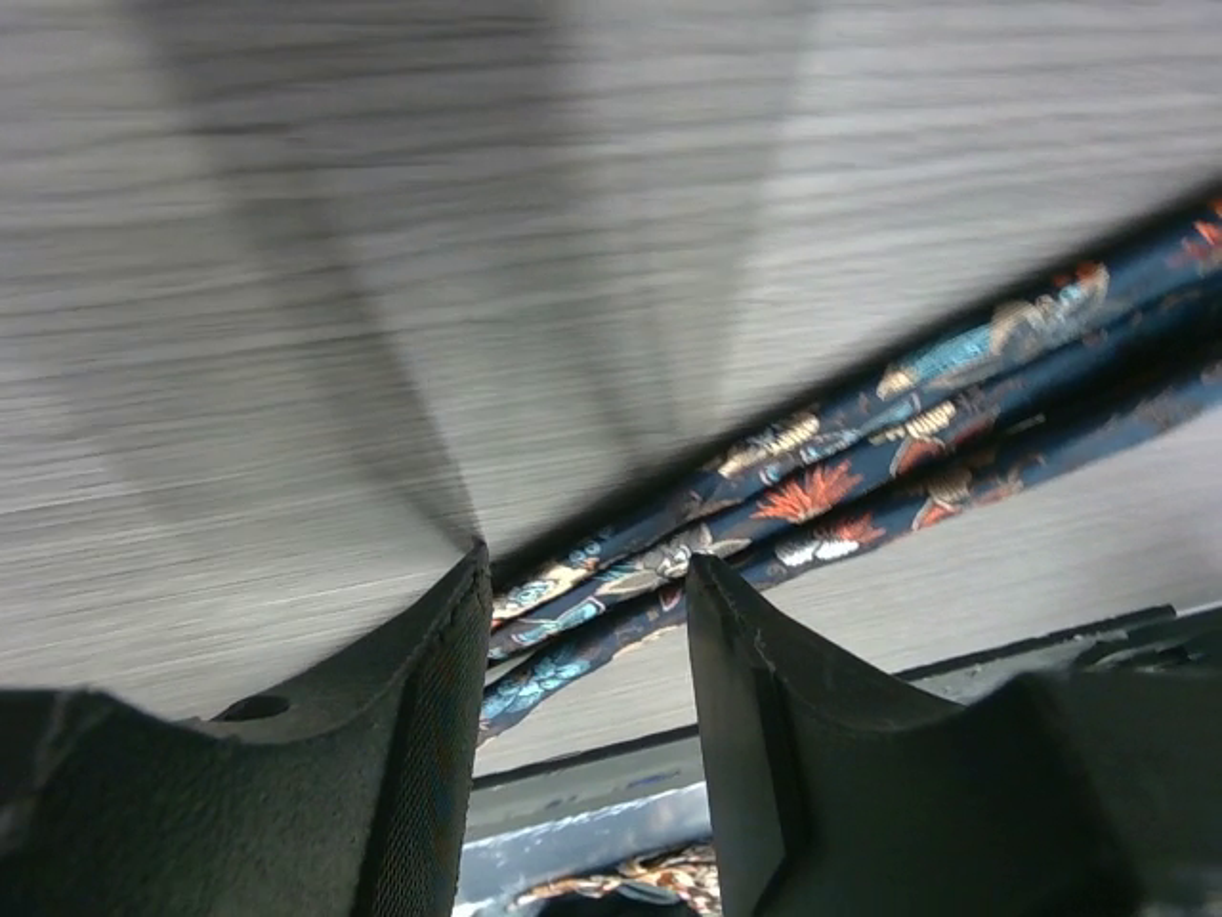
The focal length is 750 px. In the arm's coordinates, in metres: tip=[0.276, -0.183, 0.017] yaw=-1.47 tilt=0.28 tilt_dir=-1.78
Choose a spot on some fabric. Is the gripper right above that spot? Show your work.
Fabric: pixel (1028, 392)
Going straight down, the gripper lands at: (592, 542)
Error right in the picture ≈ 0.084 m
Error up in the picture ≈ 0.026 m
Picture right, in the arm's axes = (cos(yaw), sin(yaw)) = (cos(-1.47), sin(-1.47)) = (0.101, -0.995)
Picture up, in the arm's axes = (-sin(yaw), cos(yaw)) = (0.995, 0.101)
Move = error right × picture right + error up × picture up = 0.084 × (0.101, -0.995) + 0.026 × (0.995, 0.101) = (0.034, -0.081) m
Target = tip + move = (0.276, -0.183) + (0.034, -0.081) = (0.310, -0.264) m
Length of the move = √(0.034² + (-0.081)²) = 0.088 m
Lined up (within 0.02 m)? 0.088 ≥ 0.02, so no
